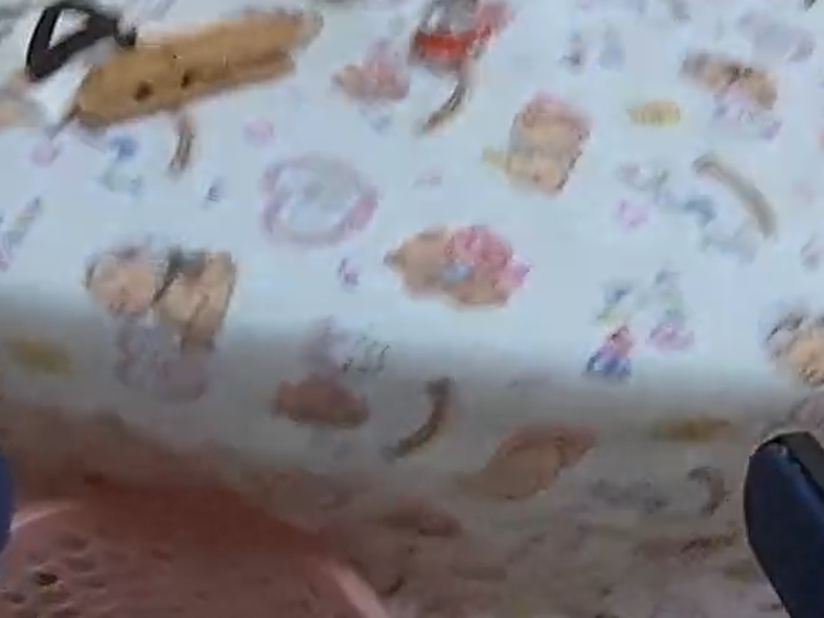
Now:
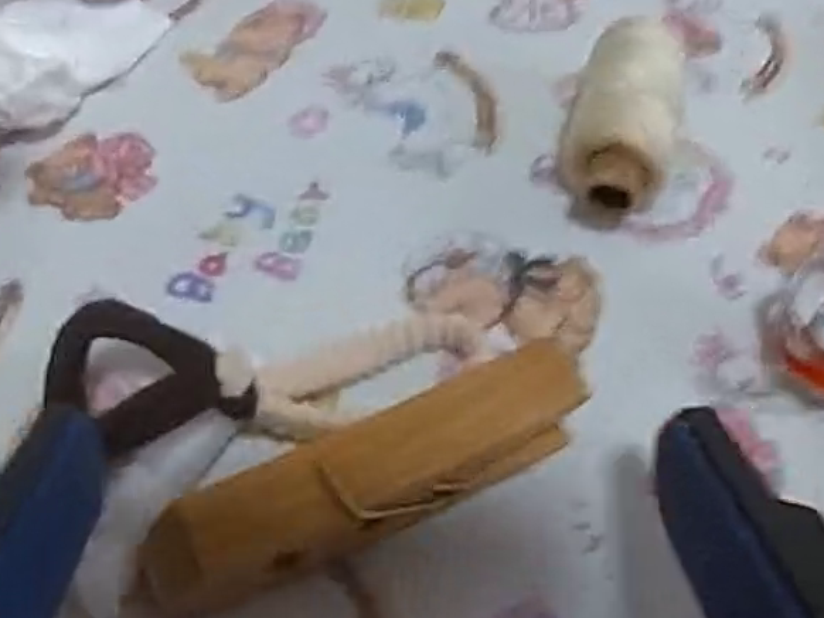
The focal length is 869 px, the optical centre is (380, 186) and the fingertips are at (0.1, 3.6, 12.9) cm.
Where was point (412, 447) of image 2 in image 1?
[210, 46]
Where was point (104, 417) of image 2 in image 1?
[62, 42]
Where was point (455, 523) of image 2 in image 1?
[231, 97]
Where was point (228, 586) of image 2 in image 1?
[114, 96]
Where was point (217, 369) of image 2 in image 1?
[118, 23]
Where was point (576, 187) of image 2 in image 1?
out of view
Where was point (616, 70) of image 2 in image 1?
out of view
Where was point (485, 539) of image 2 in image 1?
[245, 101]
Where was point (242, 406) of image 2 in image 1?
[129, 39]
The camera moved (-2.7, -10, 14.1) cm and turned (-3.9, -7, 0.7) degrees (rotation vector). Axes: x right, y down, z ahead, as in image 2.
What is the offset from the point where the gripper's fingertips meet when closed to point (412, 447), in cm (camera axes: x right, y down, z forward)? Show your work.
In image 1: (210, 46)
Lens distortion: small
Corrected for the turn = (210, 46) rotated by (3.9, 7, -0.7) degrees = (315, -11)
Parallax in y = -11 - 447 = -458 px
Pixels from centre = -11 - 186 = -197 px
Depth = (focal length * move down - pixels from centre * move ahead) / parallax = (869 * (-10) - (-197) * 14.1) / (-458) = (-8690 - (-2777.7)) / (-458) = -5912.3 / (-458) = 12.9 cm
Right of the camera = (x - centre x) * depth / focal length = (412 - 380) * 12.9 / 869 = 0.5 cm
Down from the camera = (y - centre y) * depth / focal length = (447 - 186) * 12.9 / 869 = 3.9 cm
Offset = (right, down, depth) - fingertips = (0.5, 3.9, 12.9) - (0.1, 3.6, 12.9) = (0.4, 0.3, 0.0) cm
Between the fingers? yes
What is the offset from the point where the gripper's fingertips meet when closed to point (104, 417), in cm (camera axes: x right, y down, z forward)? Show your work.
In image 1: (62, 42)
Lens distortion: large, but it has little effect on this depth
Corrected for the turn = (62, 42) rotated by (3.9, 7, -0.7) degrees = (172, -10)
Parallax in y = -10 - 417 = -427 px
Pixels from centre = -10 - 186 = -196 px
Depth = (focal length * move down - pixels from centre * move ahead) / parallax = (869 * (-10) - (-196) * 14.1) / (-427) = (-8690 - (-2763.6)) / (-427) = -5926.4 / (-427) = 13.9 cm
Right of the camera ≈ -4.7 cm
Down from the camera ≈ 3.9 cm
Offset = (right, down, depth) - fingertips = (-4.7, 3.9, 13.9) - (0.1, 3.6, 12.9) = (-4.8, 0.3, 1.0) cm
Between the fingers? maybe
